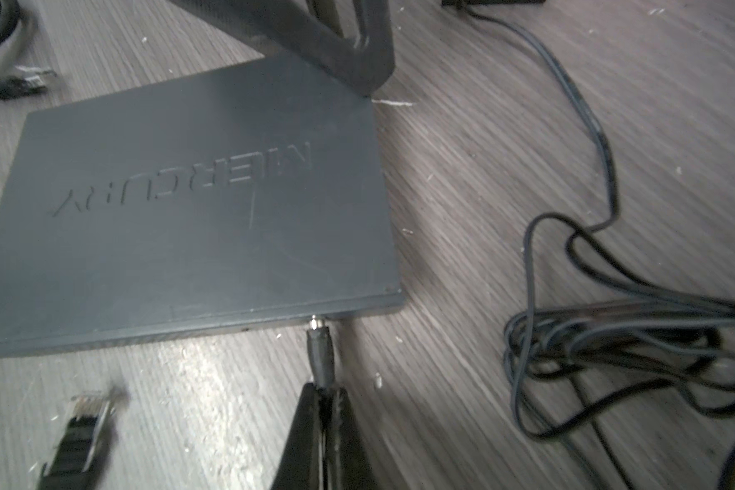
**Distance, please: fingertips to the thin black power lead located at (563, 341). [centimetres] Format: JSON**
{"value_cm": 8}

